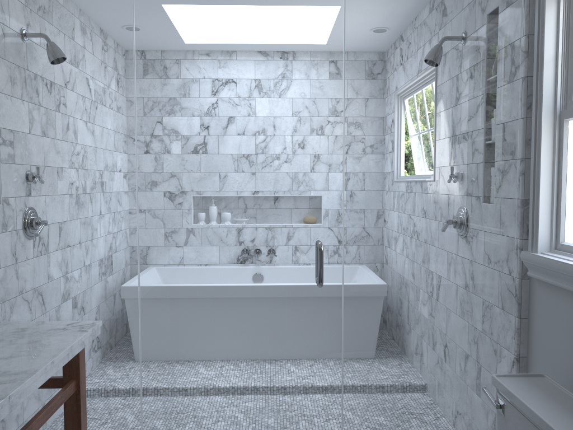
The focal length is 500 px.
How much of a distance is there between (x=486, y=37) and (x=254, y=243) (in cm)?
355

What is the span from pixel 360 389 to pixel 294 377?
62 cm

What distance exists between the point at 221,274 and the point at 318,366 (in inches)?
64.7

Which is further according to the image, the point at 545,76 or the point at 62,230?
the point at 62,230

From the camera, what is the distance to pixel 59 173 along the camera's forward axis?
205 inches

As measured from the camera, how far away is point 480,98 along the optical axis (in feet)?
17.7

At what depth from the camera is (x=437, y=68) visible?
19.5 feet

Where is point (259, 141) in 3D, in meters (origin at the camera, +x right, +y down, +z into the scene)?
(-0.35, -0.96, 6.49)

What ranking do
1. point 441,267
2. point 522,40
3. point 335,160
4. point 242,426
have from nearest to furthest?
point 522,40 < point 242,426 < point 441,267 < point 335,160

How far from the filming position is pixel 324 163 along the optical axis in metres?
6.47

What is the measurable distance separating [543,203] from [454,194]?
338cm

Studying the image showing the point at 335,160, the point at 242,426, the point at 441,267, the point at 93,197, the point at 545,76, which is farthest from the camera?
the point at 335,160

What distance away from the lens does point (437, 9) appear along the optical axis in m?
6.20

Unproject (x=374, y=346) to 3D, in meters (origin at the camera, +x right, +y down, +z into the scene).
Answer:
(0.91, 1.36, 5.15)

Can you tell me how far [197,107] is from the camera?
21.8ft

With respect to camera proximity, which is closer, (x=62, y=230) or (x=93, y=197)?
(x=62, y=230)

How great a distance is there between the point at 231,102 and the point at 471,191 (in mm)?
3340

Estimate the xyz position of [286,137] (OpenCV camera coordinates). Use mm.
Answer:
(-4, -1022, 6542)

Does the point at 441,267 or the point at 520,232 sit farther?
the point at 441,267

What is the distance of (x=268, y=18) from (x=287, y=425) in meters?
5.30

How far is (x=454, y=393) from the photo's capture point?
4.50m

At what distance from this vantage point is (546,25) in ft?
6.06

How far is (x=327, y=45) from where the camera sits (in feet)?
22.6
